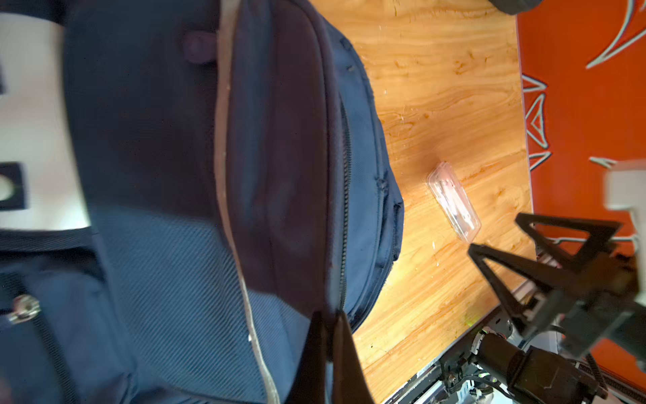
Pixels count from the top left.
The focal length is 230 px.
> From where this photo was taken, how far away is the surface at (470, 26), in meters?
Around 0.372 meters
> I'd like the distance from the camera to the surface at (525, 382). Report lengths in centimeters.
Around 33.5 centimeters
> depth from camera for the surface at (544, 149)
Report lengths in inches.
Around 20.1 inches
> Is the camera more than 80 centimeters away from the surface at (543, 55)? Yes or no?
No
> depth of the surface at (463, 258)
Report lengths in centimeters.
Around 40.4 centimeters
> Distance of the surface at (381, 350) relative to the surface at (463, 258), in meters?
Around 0.207 meters
